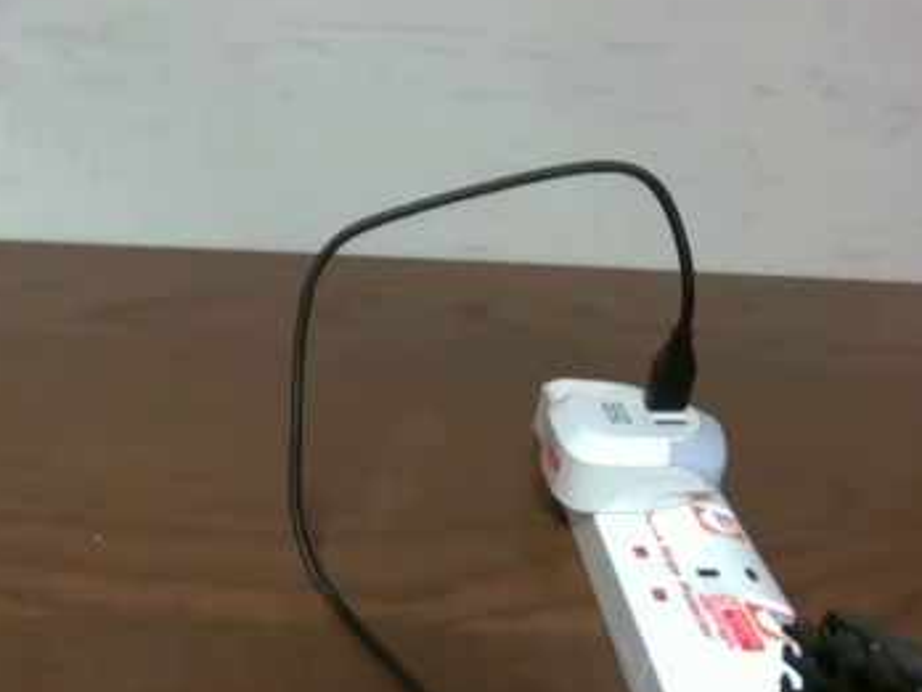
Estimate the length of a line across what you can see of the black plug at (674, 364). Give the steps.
Physical size ≈ 3.7 cm
Endpoints: (663, 412), (685, 324)
Apparent size = sqrt((685 - 663)^2 + (412 - 324)^2) = 91 px
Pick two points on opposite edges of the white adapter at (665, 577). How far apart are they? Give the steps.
Physical size ≈ 6.5 cm
Endpoints: (600, 603), (750, 544)
Apparent size = sqrt((750 - 600)^2 + (603 - 544)^2) = 161 px
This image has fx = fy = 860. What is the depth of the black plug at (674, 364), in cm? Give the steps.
Depth = focal length * physical size / apparent size = 860 * 3.7 / 91 = 35.0 cm
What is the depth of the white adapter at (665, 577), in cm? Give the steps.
Depth = focal length * physical size / apparent size = 860 * 6.5 / 161 = 34.7 cm
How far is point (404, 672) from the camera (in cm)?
30.1
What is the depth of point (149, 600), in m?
0.33
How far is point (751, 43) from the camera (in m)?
0.55
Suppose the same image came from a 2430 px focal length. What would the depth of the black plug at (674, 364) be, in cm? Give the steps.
Depth = focal length * physical size / apparent size = 2430 * 3.7 / 91 = 98.8 cm
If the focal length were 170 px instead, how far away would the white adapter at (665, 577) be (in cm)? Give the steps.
Depth = focal length * physical size / apparent size = 170 * 6.5 / 161 = 6.9 cm
